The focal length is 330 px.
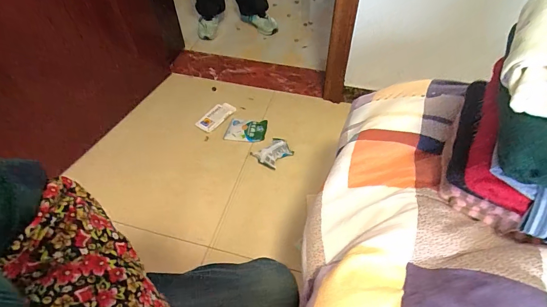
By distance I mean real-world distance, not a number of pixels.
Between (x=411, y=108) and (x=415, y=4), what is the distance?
758 millimetres

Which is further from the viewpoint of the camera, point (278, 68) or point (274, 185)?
point (278, 68)

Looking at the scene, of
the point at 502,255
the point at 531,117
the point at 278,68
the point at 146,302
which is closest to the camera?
the point at 146,302

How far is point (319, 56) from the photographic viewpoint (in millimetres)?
1858

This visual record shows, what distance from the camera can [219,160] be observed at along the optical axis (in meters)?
1.23

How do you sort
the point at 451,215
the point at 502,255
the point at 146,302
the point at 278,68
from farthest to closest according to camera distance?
the point at 278,68, the point at 451,215, the point at 502,255, the point at 146,302

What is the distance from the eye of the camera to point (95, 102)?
3.725ft

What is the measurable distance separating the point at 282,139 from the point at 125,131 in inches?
26.41

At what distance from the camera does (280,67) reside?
60.84 inches

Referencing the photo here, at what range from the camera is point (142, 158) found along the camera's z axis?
1.27 m

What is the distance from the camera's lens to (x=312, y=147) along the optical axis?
127.7 centimetres

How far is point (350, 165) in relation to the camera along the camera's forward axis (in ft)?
1.94

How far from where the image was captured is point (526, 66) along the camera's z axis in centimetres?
35.1

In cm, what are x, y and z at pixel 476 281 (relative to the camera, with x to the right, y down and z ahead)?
(25.2, 16.0, 40.8)

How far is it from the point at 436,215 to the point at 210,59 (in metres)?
1.32

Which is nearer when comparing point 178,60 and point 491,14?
point 491,14

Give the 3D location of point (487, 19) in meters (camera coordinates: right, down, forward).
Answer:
(0.753, -0.471, 1.154)

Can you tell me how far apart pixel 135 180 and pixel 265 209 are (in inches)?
18.94

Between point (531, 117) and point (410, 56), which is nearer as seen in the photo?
point (531, 117)

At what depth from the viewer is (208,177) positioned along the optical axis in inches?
46.95

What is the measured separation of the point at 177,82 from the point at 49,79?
579 mm

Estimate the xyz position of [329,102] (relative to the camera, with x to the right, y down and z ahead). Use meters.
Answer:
(0.241, -0.222, 1.417)

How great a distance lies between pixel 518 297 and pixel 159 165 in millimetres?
1119
